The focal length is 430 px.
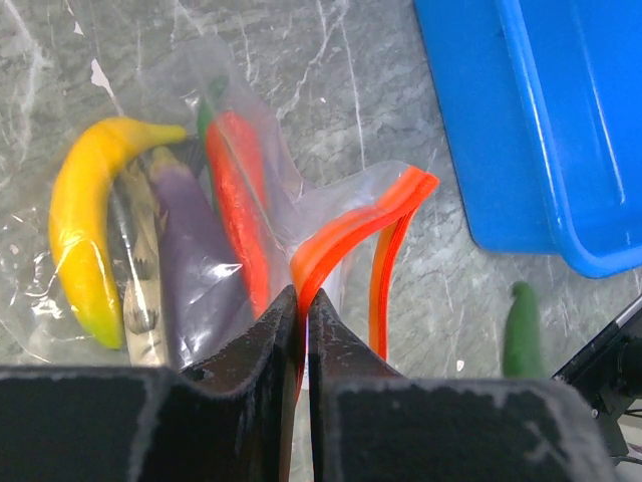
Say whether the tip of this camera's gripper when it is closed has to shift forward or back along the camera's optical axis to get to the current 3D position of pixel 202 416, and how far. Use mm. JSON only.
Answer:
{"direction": "back", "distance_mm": 108}

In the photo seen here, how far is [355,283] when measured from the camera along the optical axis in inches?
14.65

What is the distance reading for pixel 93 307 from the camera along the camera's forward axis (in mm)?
272

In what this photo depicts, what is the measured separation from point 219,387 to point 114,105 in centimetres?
30.8

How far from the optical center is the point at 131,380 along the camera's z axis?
0.112ft

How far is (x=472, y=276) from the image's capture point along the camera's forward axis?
1.388 feet

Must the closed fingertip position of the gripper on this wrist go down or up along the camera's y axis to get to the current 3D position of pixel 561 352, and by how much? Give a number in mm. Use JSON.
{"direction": "down", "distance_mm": 100}

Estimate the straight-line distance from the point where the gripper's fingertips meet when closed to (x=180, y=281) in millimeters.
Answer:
171

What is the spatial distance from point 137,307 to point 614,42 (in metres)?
0.584

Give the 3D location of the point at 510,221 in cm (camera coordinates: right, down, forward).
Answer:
(16.2, -1.7, 36.9)

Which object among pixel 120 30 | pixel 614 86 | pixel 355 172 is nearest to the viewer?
pixel 120 30

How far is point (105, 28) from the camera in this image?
0.322 m

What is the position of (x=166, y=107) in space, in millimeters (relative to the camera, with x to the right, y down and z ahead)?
(-118, -102, 331)

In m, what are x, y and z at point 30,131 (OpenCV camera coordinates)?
(-0.198, -0.075, 0.293)

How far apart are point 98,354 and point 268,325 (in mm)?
237

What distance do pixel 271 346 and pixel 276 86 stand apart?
318 millimetres

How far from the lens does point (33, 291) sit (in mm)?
281

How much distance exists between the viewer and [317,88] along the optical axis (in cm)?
38.5

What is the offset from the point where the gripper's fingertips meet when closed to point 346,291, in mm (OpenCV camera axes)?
(27, 25, 218)

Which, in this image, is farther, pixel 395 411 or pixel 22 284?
pixel 22 284

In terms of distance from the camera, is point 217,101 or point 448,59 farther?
point 448,59

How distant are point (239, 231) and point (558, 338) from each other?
358 mm

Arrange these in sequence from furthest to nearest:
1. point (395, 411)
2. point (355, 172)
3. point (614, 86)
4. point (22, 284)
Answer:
point (614, 86)
point (355, 172)
point (22, 284)
point (395, 411)

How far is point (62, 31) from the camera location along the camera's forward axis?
0.310 m

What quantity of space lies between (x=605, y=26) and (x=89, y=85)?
56.0 centimetres

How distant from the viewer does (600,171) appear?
517 millimetres
